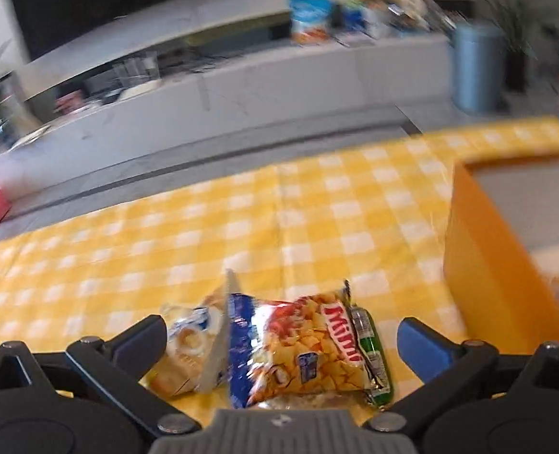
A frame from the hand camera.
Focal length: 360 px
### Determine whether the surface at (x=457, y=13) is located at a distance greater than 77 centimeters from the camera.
Yes.

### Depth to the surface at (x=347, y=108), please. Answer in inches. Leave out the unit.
62.4

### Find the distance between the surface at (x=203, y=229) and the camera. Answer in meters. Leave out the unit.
0.423

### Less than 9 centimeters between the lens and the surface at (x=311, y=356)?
No.

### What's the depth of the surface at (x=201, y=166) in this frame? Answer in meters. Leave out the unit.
1.461

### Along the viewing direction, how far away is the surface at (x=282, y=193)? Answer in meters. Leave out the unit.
0.444

